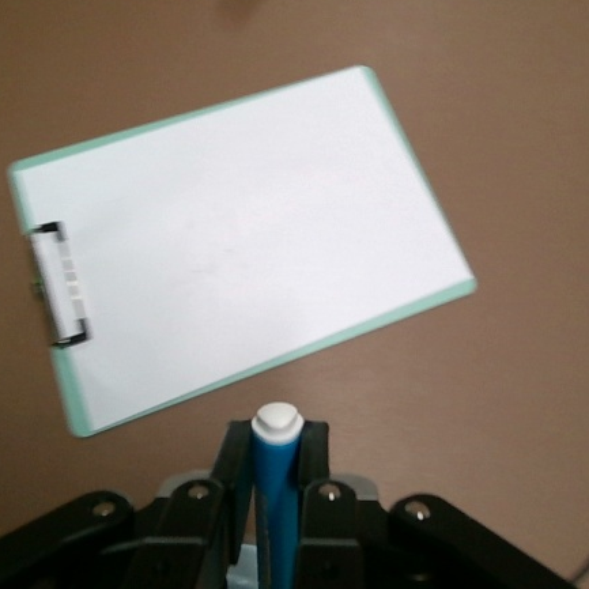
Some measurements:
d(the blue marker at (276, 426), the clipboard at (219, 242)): 27 cm.
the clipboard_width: 30 cm.
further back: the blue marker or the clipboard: The clipboard.
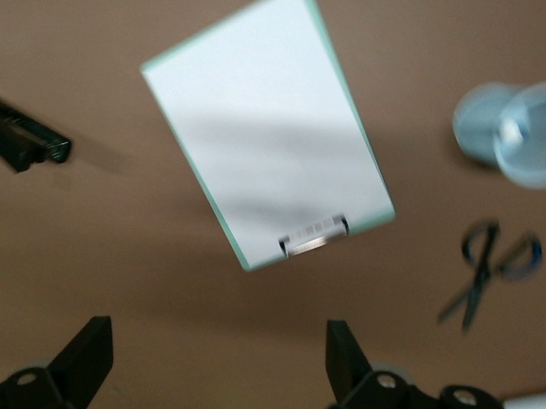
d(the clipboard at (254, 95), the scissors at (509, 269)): 41 cm.
